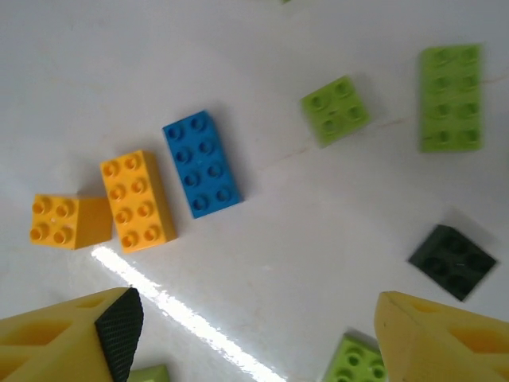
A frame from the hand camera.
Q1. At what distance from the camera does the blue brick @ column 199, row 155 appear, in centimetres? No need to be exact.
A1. 20 cm.

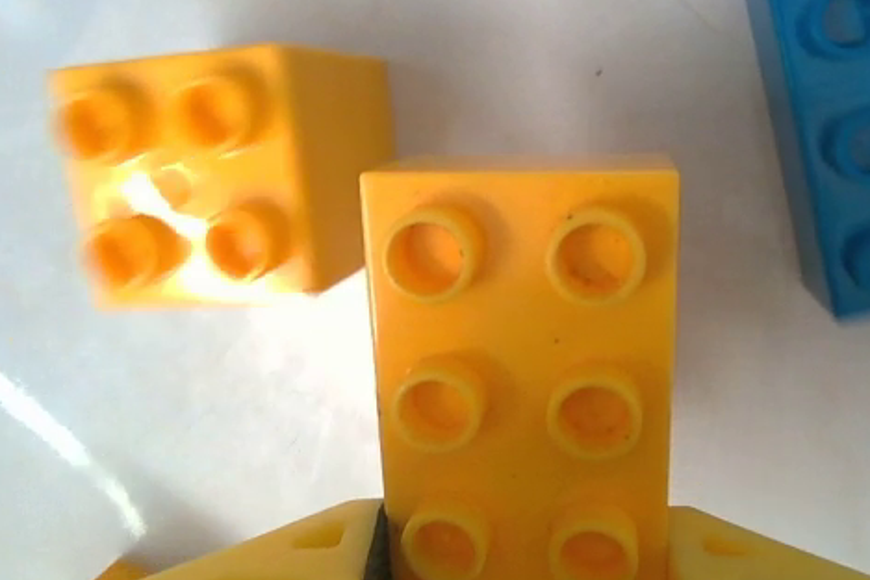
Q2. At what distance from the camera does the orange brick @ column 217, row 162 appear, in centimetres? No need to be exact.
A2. 9 cm.

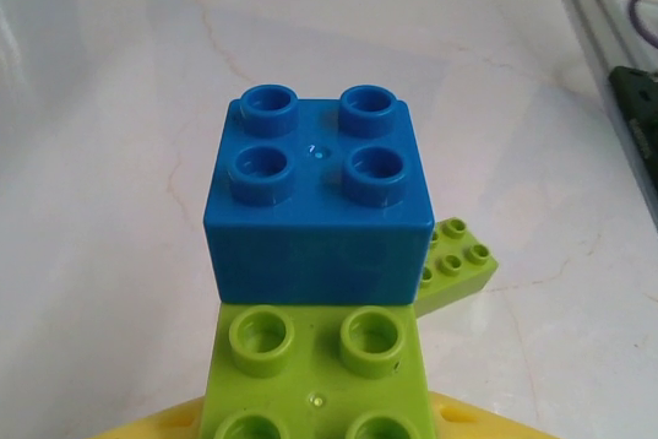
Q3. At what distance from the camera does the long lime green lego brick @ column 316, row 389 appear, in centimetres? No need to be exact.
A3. 7 cm.

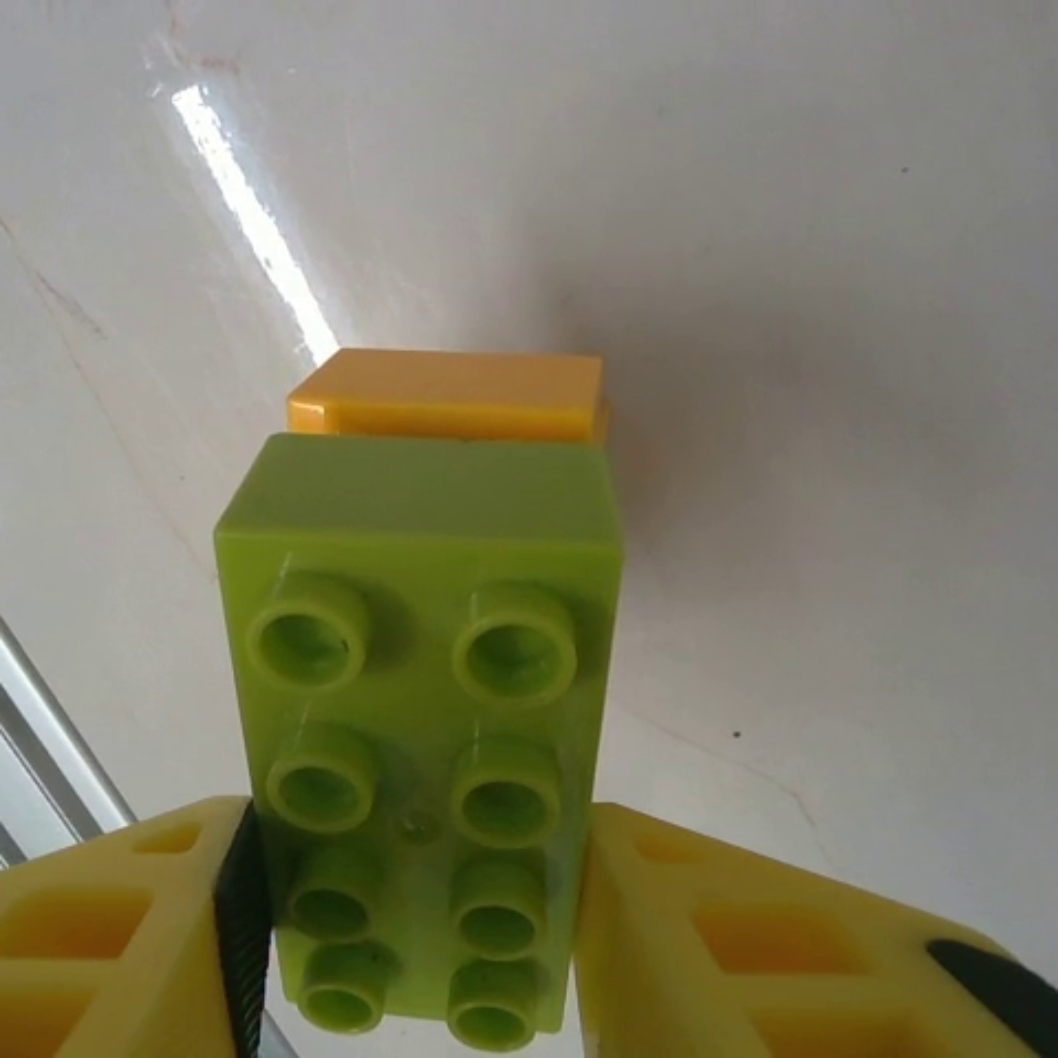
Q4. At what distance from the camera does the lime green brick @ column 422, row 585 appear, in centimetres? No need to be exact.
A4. 7 cm.

